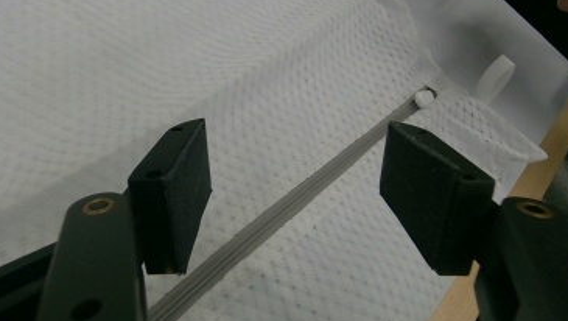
Report the depth difference of the grey zipper at x=287, y=204 with respect to point x=106, y=246.
Around 0.112 metres
Now determine: point x=231, y=136 or point x=190, y=289, which is farther from the camera?
Point x=231, y=136
what is distance of point x=448, y=211 to the camera
Around 0.081 metres
Let me know the depth of point x=61, y=139.
Around 0.146 metres
